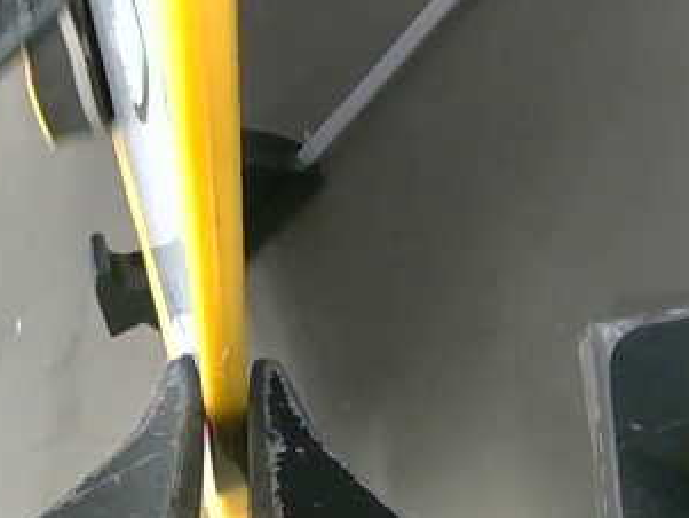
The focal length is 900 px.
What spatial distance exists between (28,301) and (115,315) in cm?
10.7

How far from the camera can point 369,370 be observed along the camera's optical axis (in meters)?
0.207

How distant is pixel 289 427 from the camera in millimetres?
113

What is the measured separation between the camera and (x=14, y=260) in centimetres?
35.7

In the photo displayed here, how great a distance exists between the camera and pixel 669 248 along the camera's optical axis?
0.529 feet

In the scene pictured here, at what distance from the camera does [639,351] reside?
16.0 cm

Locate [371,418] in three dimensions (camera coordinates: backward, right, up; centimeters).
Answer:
(-20.4, 0.6, -3.6)

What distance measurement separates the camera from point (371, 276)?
8.33 inches

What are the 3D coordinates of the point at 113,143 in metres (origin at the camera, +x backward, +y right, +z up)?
(-0.296, -0.078, 0.039)

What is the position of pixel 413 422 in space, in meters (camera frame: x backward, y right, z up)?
(-0.195, 0.014, -0.035)

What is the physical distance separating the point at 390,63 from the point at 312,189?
1.47 inches

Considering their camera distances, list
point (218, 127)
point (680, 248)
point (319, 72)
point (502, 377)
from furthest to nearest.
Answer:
point (319, 72) > point (502, 377) > point (680, 248) > point (218, 127)

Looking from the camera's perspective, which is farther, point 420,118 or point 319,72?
point 319,72

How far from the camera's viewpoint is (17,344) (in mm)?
342

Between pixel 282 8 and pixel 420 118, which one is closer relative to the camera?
pixel 420 118

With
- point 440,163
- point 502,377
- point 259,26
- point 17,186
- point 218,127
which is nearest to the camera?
point 218,127

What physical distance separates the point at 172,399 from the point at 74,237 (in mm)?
216

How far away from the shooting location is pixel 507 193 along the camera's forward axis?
0.188 metres

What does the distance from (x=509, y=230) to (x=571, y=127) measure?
0.077 ft

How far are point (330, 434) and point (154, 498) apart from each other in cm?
12.3

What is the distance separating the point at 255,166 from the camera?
0.742 feet

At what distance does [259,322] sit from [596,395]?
3.95 inches

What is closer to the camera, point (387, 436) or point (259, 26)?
point (387, 436)
